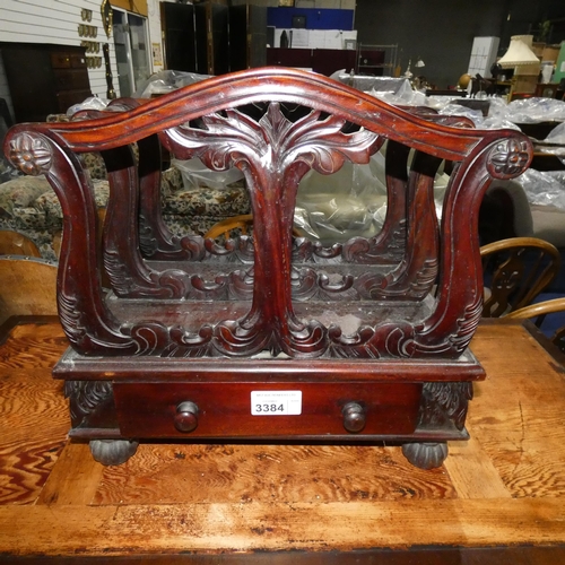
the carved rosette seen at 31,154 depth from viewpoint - 70.2 centimetres
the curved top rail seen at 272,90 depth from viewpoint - 68.8 centimetres
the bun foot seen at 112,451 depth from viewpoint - 85.0 centimetres
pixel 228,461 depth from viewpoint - 86.8 centimetres
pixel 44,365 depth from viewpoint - 102.9 centimetres
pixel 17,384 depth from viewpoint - 98.8 centimetres
